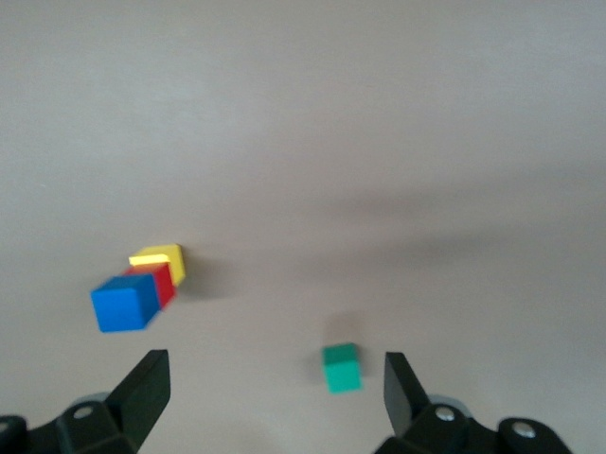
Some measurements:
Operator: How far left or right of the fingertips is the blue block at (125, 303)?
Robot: left 17.9 centimetres
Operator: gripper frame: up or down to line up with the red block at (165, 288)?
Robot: down
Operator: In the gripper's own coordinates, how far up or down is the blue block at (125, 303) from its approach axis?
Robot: down 4.6 centimetres
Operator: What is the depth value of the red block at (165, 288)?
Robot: roughly 45.8 centimetres
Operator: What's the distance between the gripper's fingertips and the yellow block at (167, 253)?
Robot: roughly 36.7 centimetres
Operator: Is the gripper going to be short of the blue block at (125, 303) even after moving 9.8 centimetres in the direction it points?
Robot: yes
